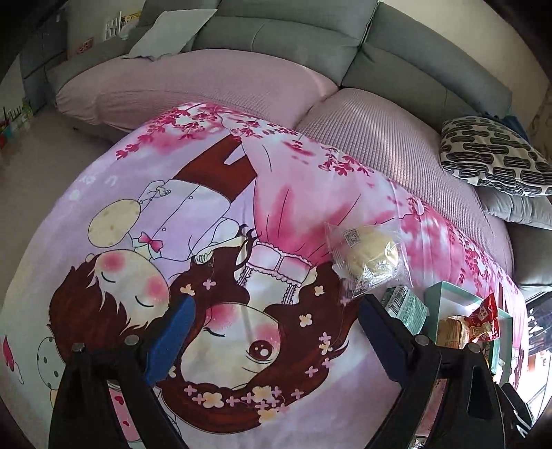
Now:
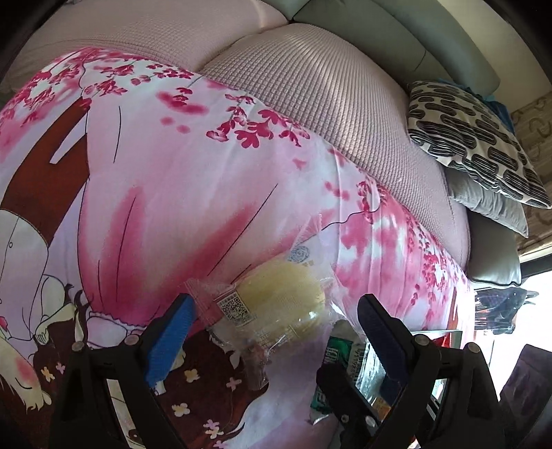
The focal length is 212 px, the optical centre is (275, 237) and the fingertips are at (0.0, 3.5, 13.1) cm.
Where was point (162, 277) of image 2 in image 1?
[305, 230]
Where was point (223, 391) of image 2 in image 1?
[338, 306]
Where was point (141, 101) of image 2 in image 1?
[275, 144]
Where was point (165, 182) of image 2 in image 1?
[302, 186]
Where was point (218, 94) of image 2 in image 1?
[316, 145]
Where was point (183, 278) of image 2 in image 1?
[317, 232]
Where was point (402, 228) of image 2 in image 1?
[443, 228]
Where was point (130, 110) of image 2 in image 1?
[270, 148]
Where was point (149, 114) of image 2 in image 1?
[283, 152]
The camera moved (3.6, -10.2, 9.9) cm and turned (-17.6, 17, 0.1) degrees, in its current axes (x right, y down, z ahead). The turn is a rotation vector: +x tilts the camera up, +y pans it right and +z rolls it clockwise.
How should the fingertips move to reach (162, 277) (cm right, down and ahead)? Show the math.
In image 1: (305, 230)
Lens distortion: noticeable, but triangulation still works here
Without the rotation = (305, 230) rotated by (17.6, -17, -0.1) degrees = (241, 161)
Disparity in y = 161 - 277 = -116 px
Pixels from centre = 161 - 237 = -76 px
Depth = (focal length * move down - pixels from centre * move ahead) / disparity = (212 * (-10.2) - (-76) * 9.9) / (-116) = (-2162.4 - (-752.4)) / (-116) = -1410 / (-116) = 12.2 cm
Right of the camera ≈ -7.3 cm
Down from the camera ≈ 2.6 cm
Offset = (right, down, depth) - fingertips = (-7.3, 2.6, 12.2) - (0.0, 3.5, 13.1) = (-7.3, -0.9, -0.9) cm
Between the fingers? no
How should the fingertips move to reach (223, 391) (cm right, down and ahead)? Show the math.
In image 1: (338, 306)
Lens distortion: too large to triangulate
Depth by eye ≈ 11.5 cm
Right of the camera ≈ -3.6 cm
Down from the camera ≈ 10.5 cm
Offset = (right, down, depth) - fingertips = (-3.6, 10.5, 11.5) - (0.0, 3.5, 13.1) = (-3.6, 7.0, -1.6) cm
Between the fingers? no
